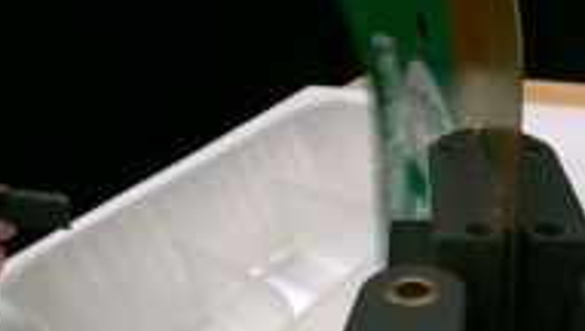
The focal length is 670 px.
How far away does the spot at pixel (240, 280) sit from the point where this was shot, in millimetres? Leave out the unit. 376
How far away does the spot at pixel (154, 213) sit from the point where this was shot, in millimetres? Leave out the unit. 427
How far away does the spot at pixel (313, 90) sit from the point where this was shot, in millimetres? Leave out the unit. 796
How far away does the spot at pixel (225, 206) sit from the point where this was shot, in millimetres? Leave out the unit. 452
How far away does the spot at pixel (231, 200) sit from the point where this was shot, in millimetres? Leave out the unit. 454
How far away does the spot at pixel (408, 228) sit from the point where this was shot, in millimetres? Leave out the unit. 99
